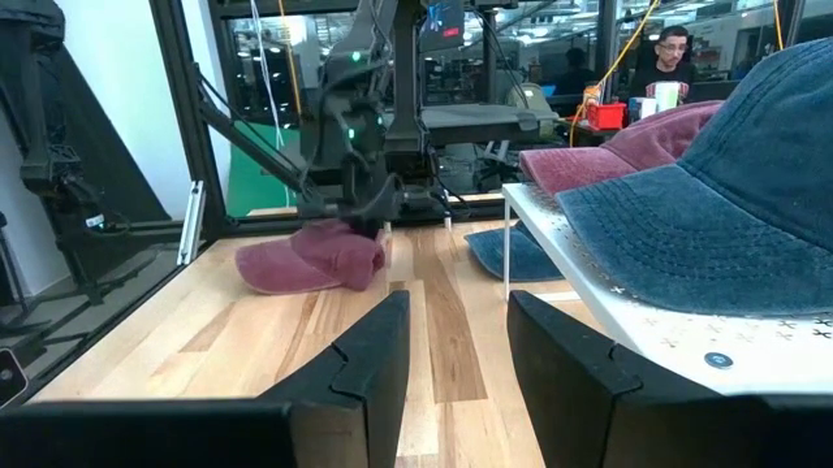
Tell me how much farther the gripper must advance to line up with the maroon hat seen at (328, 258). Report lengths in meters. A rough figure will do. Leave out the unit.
0.38

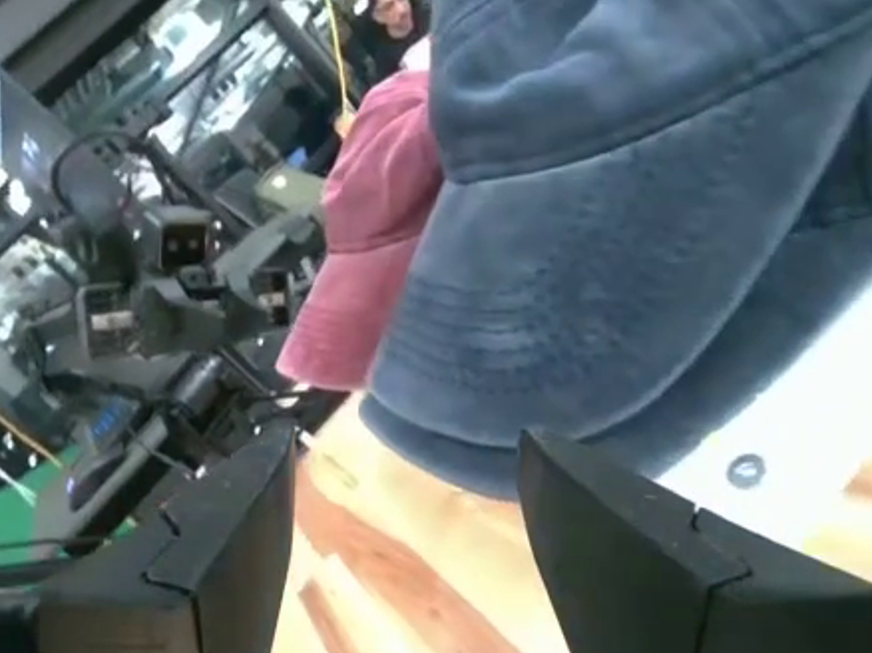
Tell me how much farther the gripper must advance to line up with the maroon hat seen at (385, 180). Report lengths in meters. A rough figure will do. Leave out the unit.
0.14

